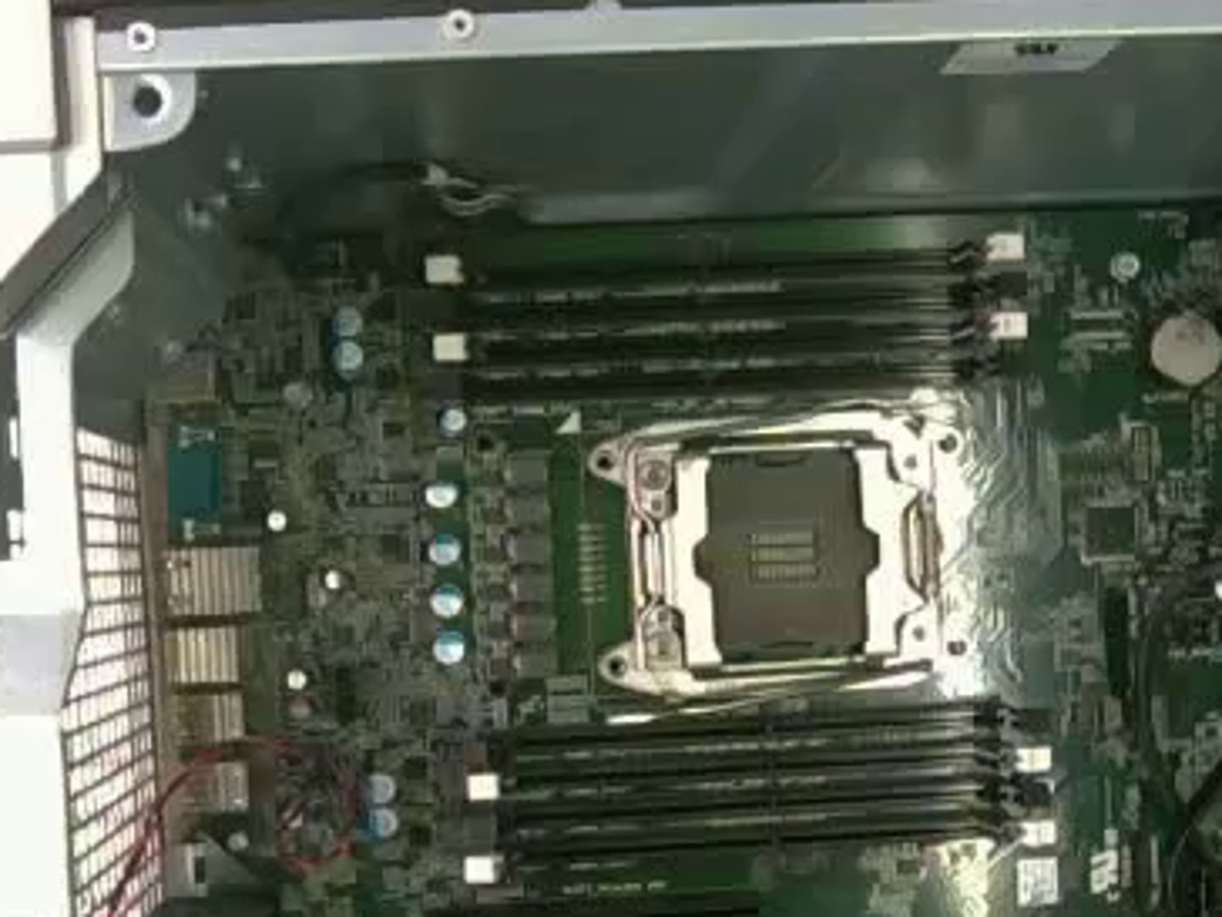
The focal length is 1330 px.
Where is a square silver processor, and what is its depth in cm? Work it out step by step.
Pixel: (780, 535)
Edges: (632, 562), (937, 543)
Apparent size = √((937 − 632)² + (562 − 543)²) = 306 px
True size ≈ 8.3 cm
Depth = focal length × true size / apparent size = 1330 × 8.3 / 306 = 36.1 cm
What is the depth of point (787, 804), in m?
0.36
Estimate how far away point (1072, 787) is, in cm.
36.7
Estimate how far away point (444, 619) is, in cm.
35.9
